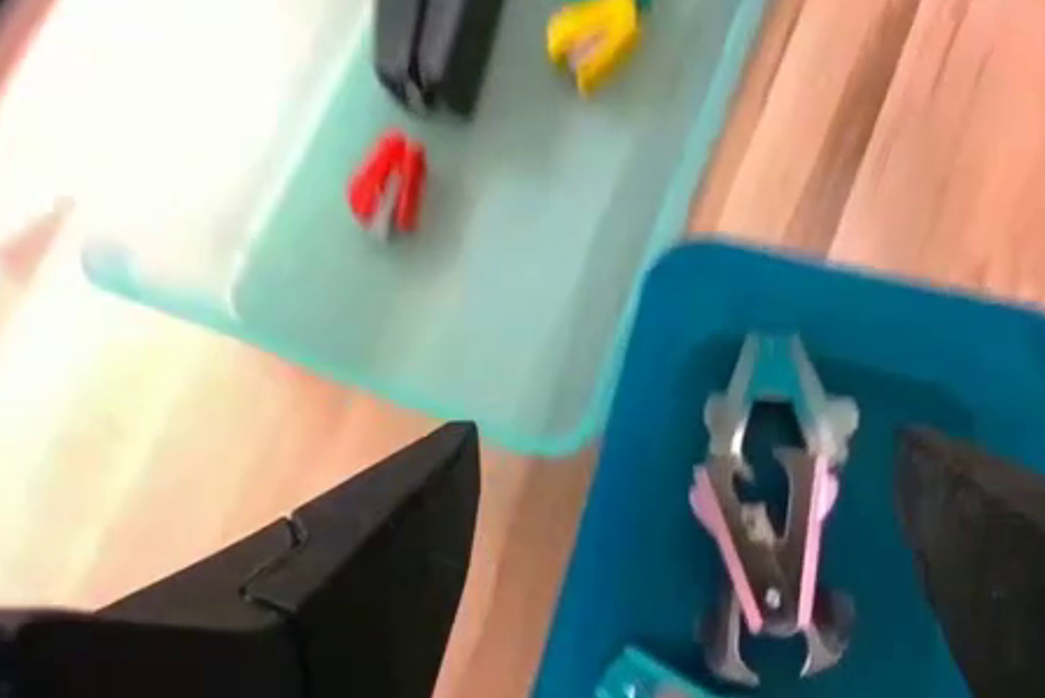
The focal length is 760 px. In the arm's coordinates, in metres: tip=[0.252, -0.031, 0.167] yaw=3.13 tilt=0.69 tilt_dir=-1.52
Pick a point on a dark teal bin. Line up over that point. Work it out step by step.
Dark teal bin: at (948, 360)
Going straight down, the gripper lands at: (674, 552)
Error right in the image ≈ 0.092 m
Error up in the image ≈ 0.059 m
Image right, in the arm's axes = (cos(yaw), sin(yaw)) = (cos(3.13), sin(3.13)) = (-1.000, 0.012)
Image up, in the arm's axes = (-sin(yaw), cos(yaw)) = (-0.012, -1.000)
Move = error right × image right + error up × image up = 0.092 × (-1.000, 0.012) + 0.059 × (-0.012, -1.000) = (-0.093, -0.058) m
Goal = tip + move = (0.252, -0.031) + (-0.093, -0.058) = (0.159, -0.089) m
Length of the move = √((-0.093)² + (-0.058)²) = 0.110 m
Lined up already (within 0.02 m)? 0.110 ≥ 0.02, so no
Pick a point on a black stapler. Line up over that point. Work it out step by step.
Black stapler: at (435, 5)
Going straight down, the gripper lands at: (674, 552)
Error right in the image ≈ -0.091 m
Error up in the image ≈ 0.213 m
Image right, in the arm's axes = (cos(yaw), sin(yaw)) = (cos(3.13), sin(3.13)) = (-1.000, 0.012)
Image up, in the arm's axes = (-sin(yaw), cos(yaw)) = (-0.012, -1.000)
Move = error right × image right + error up × image up = -0.091 × (-1.000, 0.012) + 0.213 × (-0.012, -1.000) = (0.088, -0.214) m
Goal = tip + move = (0.252, -0.031) + (0.088, -0.214) = (0.340, -0.245) m
Length of the move = √(0.088² + (-0.214)²) = 0.231 m
Lined up already (within 0.02 m)? 0.231 ≥ 0.02, so no
